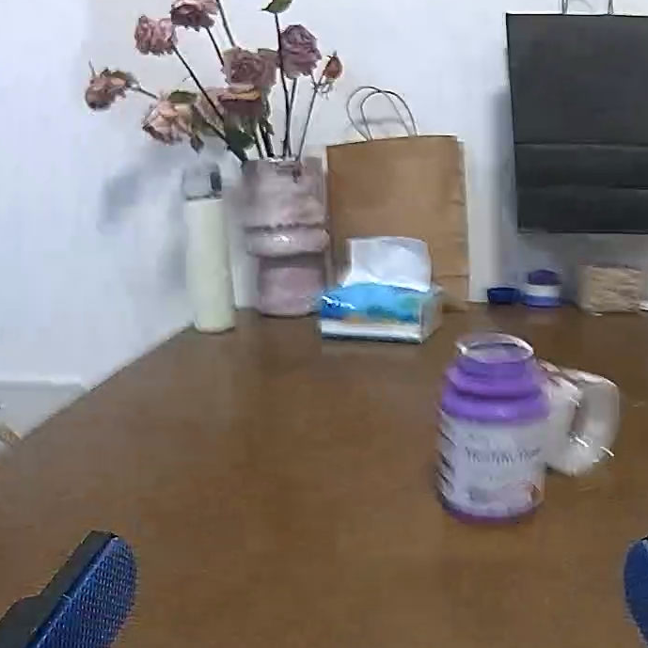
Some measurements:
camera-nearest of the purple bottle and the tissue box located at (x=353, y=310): the purple bottle
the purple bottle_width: 6.0 cm
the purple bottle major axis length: 11.0 cm
